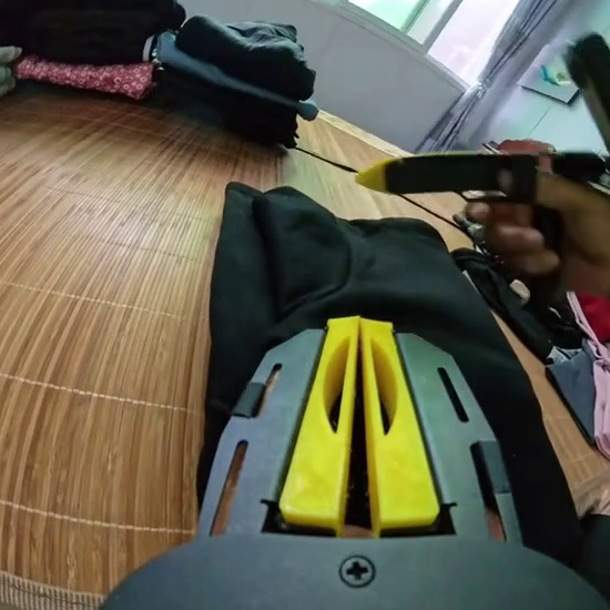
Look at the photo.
Operator: How much distance separates the camera from the spot at (497, 119)? (Unit: centimeters)
Robot: 237.4 centimetres.
Operator: How much is the distance from the spot at (101, 430) to the spot at (284, 232)? (Unit: centimeters)
Robot: 22.5 centimetres.
Operator: Can you tell how far the spot at (577, 422) is from the camera? (Unit: centimeters)
Robot: 40.4 centimetres.
Operator: How big is the depth gap between the spot at (89, 312) and the spot at (113, 407)? (Unit: centimeters)
Robot: 4.3 centimetres.
Operator: From the spot at (497, 119), how far is the spot at (89, 312)? (Unit: centimeters)
Robot: 346.0 centimetres.
